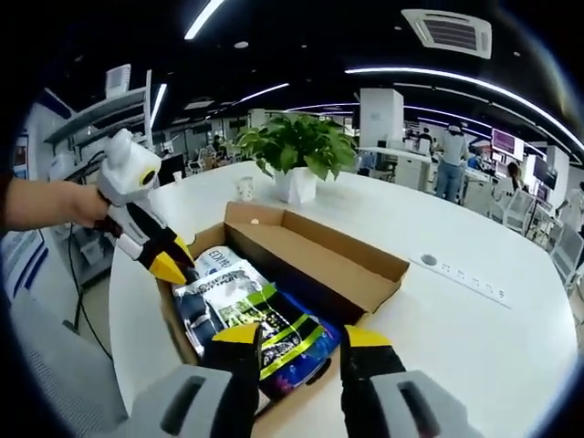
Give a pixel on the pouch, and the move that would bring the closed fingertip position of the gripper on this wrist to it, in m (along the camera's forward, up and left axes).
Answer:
(246, 306), offset (0.075, -0.023, 0.072)

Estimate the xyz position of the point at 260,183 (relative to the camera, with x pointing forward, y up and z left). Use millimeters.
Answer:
(896, 258, 195)

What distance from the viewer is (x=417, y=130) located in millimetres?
4667

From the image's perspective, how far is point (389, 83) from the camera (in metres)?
3.431

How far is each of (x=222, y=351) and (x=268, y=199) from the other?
0.651 m

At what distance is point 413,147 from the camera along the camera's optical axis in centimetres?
401.2

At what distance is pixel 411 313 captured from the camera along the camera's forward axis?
25.0 centimetres

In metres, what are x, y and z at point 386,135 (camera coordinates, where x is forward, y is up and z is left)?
(4.183, 2.662, -2.247)

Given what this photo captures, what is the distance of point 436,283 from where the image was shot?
298mm

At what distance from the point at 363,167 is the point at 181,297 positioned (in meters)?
4.084

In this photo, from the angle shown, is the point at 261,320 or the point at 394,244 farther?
the point at 394,244

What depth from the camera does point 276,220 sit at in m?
0.439

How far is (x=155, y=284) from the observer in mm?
311

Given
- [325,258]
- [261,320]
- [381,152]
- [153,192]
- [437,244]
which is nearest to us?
[261,320]

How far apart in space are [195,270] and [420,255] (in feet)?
1.468

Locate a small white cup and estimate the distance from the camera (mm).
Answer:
(245, 189), 660 mm

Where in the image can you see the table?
[474, 347]

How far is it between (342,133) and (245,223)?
42.2 centimetres

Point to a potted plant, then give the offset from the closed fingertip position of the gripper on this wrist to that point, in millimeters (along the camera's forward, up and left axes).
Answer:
(297, 146), offset (395, 322, 22)

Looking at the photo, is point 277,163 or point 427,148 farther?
point 427,148

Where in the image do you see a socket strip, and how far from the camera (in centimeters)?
(456,274), 30.9 centimeters

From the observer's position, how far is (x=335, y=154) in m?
0.539
